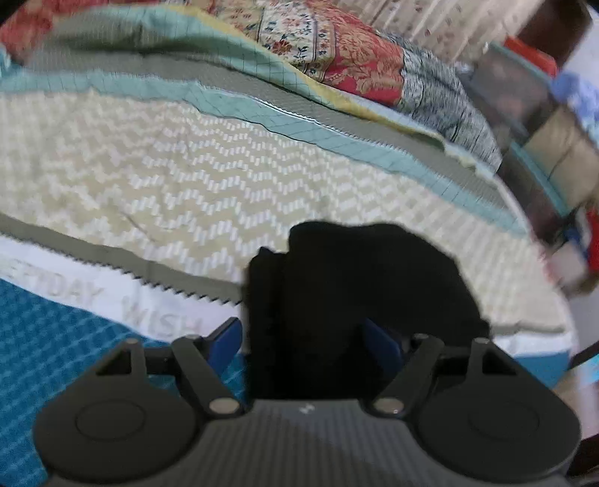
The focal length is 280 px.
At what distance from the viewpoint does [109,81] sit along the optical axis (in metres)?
0.31

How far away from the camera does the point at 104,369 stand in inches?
2.54

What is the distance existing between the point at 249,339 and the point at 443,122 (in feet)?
2.76

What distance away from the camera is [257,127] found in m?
0.37

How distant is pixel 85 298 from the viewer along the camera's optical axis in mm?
152

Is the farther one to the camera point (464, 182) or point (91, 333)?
point (464, 182)

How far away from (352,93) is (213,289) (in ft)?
1.93

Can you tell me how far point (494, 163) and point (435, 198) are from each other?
1.823 feet

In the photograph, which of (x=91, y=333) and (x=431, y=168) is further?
(x=431, y=168)

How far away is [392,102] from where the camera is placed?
24.63 inches

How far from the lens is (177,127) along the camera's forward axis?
11.78 inches

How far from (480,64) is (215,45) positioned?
136.7 centimetres

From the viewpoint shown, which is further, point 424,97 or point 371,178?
point 424,97

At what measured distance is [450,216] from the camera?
0.45 meters

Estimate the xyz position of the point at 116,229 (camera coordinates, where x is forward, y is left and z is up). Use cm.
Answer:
(19.2, 15.8, 2.3)

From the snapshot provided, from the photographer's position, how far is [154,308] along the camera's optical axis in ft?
0.60

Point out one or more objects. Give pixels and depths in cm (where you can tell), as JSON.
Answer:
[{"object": "blue checked cover", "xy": [56, 345]}, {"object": "black pants", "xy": [359, 285]}, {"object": "floral quilt", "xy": [337, 49], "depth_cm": 49.7}, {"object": "cream zigzag blanket", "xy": [180, 176], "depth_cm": 25.6}]

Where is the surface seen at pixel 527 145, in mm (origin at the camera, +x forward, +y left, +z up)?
(750, -842, 423)
